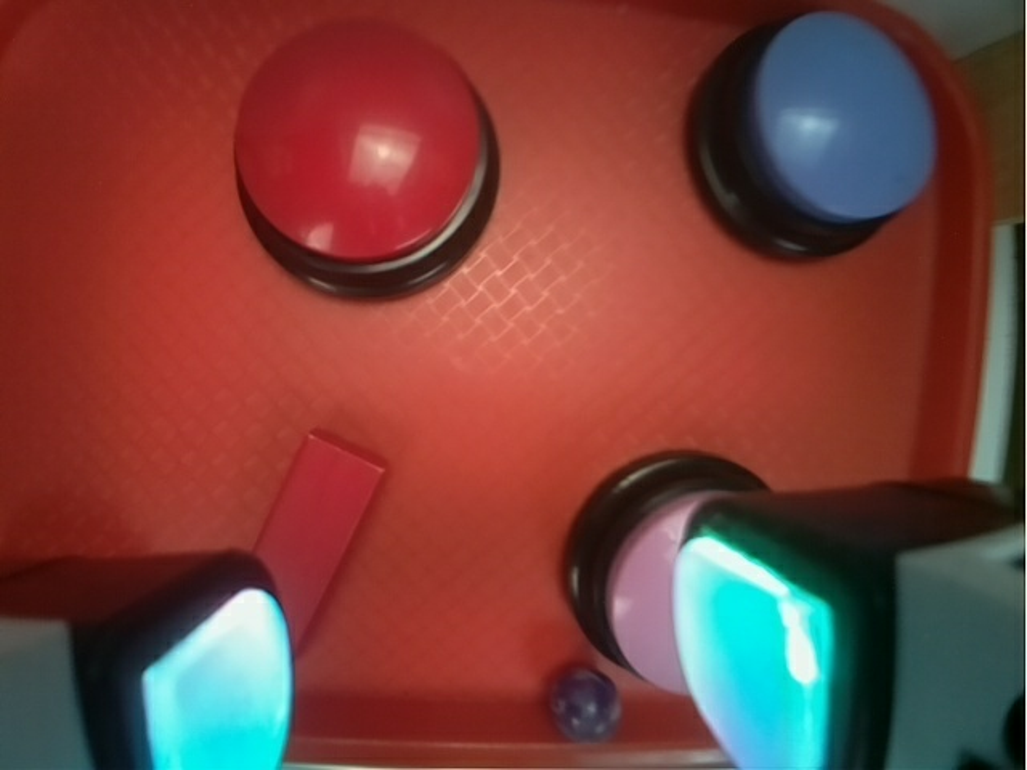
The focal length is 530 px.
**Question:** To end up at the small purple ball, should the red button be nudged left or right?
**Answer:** Right.

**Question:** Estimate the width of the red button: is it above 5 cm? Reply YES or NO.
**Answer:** YES.

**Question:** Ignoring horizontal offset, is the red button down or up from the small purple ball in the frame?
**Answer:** Up.

